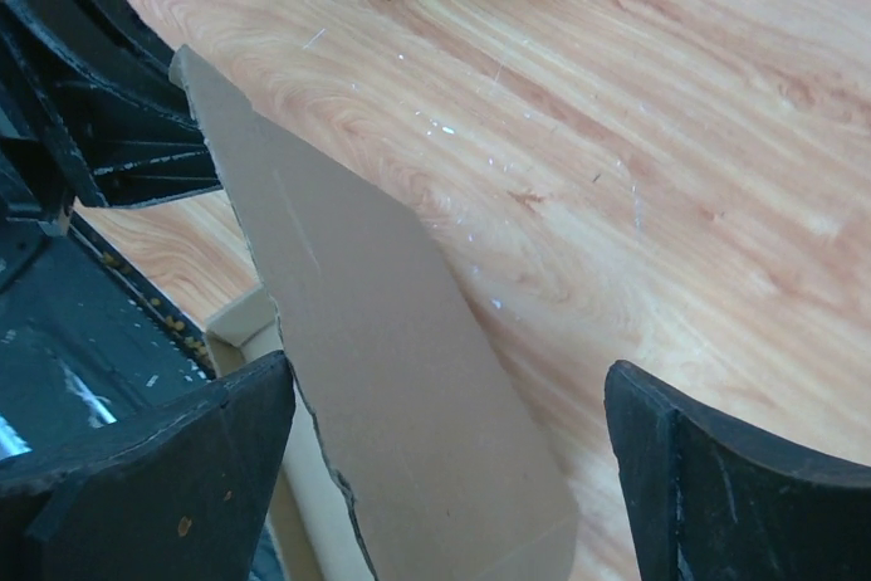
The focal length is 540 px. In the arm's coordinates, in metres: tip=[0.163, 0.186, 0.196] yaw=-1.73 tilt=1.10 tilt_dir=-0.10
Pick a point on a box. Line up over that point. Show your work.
Box: pixel (436, 503)
Spot straight below the gripper: (496, 392)
Error right in the picture ≈ -0.009 m
Error up in the picture ≈ -0.042 m
Picture right, in the arm's axes = (cos(yaw), sin(yaw)) = (cos(-1.73), sin(-1.73)) = (-0.159, -0.987)
Picture up, in the arm's axes = (-sin(yaw), cos(yaw)) = (0.987, -0.159)
Move = error right * picture right + error up * picture up = -0.009 * (-0.159, -0.987) + (-0.042) * (0.987, -0.159) = (-0.040, 0.016) m
Target = tip + move = (0.163, 0.186) + (-0.040, 0.016) = (0.123, 0.202) m
Length of the move = sqrt((-0.040)^2 + 0.016^2) = 0.043 m
Lined up before the move (within 0.02 m)? 0.043 >= 0.02, so no
